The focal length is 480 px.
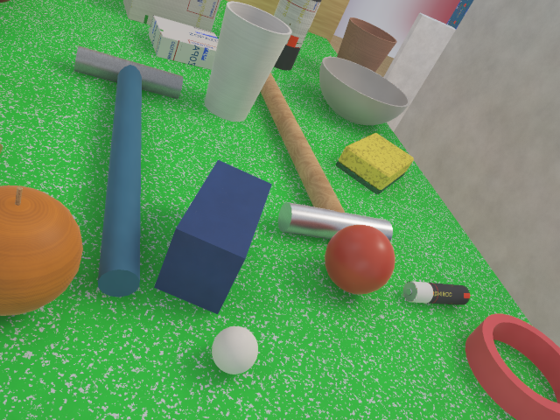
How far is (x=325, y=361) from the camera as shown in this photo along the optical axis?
32.8 centimetres

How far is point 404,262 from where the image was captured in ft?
1.54

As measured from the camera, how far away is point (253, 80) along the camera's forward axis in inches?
20.77

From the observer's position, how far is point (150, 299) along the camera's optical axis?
0.31m

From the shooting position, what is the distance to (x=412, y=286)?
415 millimetres

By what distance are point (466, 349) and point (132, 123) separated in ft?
1.13

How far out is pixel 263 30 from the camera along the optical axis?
487 mm

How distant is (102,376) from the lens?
0.26m

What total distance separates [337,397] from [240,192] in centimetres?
15.5

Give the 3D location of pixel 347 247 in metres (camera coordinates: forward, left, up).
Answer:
(0.367, -0.052, -0.029)

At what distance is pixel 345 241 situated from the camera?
37.1cm

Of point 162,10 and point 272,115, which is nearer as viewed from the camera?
point 272,115

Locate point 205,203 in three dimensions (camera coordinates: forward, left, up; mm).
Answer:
(322, 50, 4)

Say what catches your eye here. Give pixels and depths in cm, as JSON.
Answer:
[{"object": "cup", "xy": [365, 44], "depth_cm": 78.8}, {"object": "block", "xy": [213, 237], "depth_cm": 29.8}, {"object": "hammer", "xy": [311, 180], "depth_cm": 48.2}, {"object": "sponge", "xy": [374, 162], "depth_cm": 55.8}]

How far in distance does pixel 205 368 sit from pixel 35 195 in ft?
0.45

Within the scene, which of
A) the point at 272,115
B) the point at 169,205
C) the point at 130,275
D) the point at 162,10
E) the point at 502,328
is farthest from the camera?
the point at 162,10

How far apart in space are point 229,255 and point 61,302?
0.10m

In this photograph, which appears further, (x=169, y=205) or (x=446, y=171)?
(x=446, y=171)
